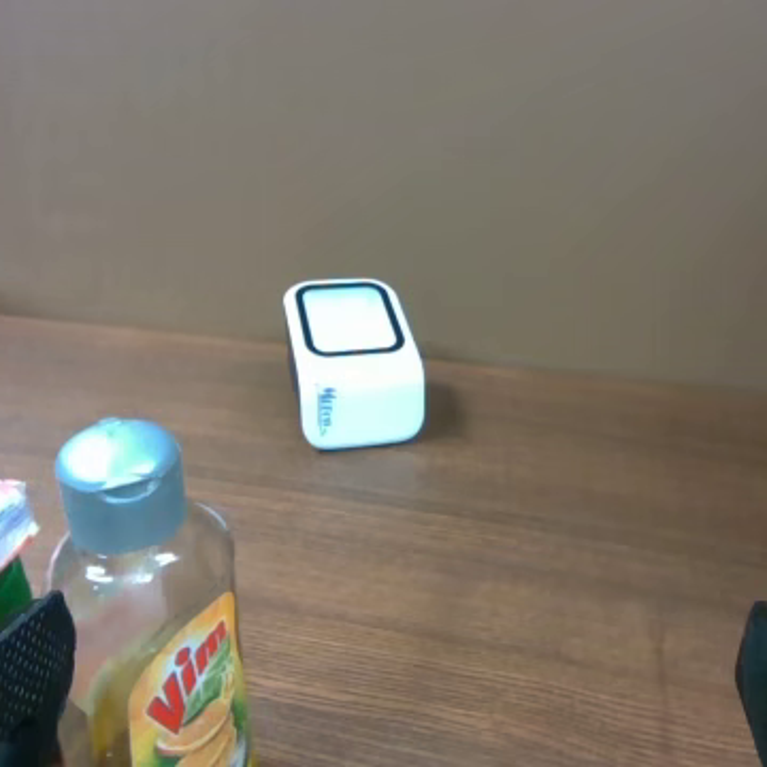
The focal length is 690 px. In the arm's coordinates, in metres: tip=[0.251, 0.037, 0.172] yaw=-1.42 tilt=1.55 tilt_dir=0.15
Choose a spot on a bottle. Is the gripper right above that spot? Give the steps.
Bottle: at (141, 567)
Spot straight below the gripper: below the image
Offset right in the image ≈ -0.069 m
Offset up in the image ≈ 0.075 m
Image right, in the arm's axes = (cos(yaw), sin(yaw)) = (cos(-1.42), sin(-1.42)) = (0.150, -0.989)
Image up, in the arm's axes = (-sin(yaw), cos(yaw)) = (0.989, 0.150)
Move = offset right · image right + offset up · image up = -0.069 · (0.150, -0.989) + 0.075 · (0.989, 0.150) = (0.064, 0.079) m
Goal = tip + move = (0.251, 0.037) + (0.064, 0.079) = (0.315, 0.116) m
Length of the move = √(0.064² + 0.079²) = 0.102 m
Lined up (within 0.02 m)? 0.102 ≥ 0.02, so no
